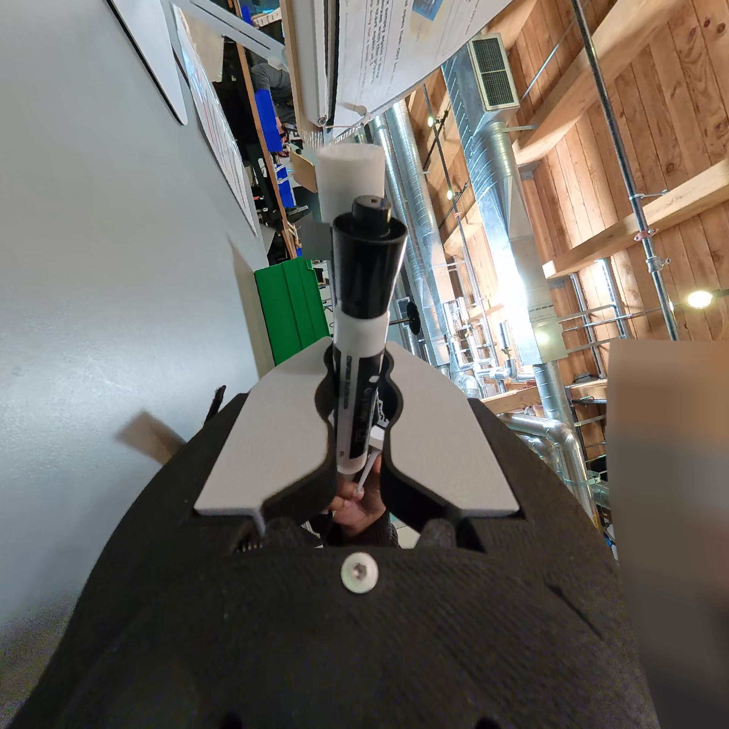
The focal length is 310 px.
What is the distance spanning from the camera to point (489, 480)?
0.227 feet

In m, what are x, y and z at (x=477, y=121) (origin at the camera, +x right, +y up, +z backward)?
(1.020, 2.184, -2.751)

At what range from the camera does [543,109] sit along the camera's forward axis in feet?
8.725

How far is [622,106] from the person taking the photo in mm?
2412

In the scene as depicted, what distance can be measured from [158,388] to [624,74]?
3.794 m

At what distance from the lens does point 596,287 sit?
2966 mm

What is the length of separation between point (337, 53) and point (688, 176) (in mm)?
3084

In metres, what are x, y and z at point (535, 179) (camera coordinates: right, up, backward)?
(1.906, 2.062, -3.401)

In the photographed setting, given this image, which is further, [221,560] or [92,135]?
[92,135]

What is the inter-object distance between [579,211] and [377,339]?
3835 millimetres

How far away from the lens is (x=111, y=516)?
0.359 ft

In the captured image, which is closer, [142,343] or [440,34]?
[142,343]

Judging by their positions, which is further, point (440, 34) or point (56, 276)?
point (440, 34)

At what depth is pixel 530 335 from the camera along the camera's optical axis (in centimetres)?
278.4

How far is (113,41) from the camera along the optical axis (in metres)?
0.203

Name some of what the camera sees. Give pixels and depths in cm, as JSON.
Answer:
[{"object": "white marker", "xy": [360, 336], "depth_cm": 9.5}]

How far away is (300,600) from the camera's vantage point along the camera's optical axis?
0.154 ft
